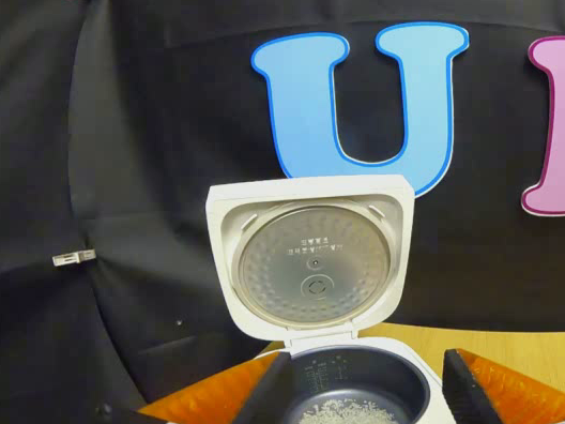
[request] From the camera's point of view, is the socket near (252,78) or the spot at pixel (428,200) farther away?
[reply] No socket in this image
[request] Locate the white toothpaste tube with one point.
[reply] No white toothpaste tube in view
